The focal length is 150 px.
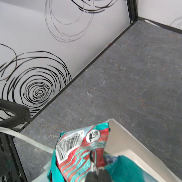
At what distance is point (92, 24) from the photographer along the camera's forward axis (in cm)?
61.2

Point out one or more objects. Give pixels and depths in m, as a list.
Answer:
- packet [79,159]: 0.108 m

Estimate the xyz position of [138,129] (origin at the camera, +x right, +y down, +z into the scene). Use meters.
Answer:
(0.134, 0.101, 0.413)

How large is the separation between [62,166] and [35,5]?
0.486m

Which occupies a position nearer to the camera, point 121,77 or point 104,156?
point 104,156

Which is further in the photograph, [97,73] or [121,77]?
[97,73]

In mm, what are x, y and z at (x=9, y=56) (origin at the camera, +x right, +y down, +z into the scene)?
(-263, -104, 497)

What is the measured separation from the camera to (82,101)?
1.762 ft

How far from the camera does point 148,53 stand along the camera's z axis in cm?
54.1

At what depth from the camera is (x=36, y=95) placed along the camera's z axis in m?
0.621

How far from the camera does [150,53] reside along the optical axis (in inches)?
21.14

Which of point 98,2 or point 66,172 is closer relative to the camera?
point 66,172

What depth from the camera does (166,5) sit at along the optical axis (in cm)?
56.2

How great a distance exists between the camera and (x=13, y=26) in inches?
18.16

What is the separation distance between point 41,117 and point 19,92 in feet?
0.392

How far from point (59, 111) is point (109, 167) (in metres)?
0.478

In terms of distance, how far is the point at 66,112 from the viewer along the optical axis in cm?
54.1

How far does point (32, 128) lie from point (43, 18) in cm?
36.2
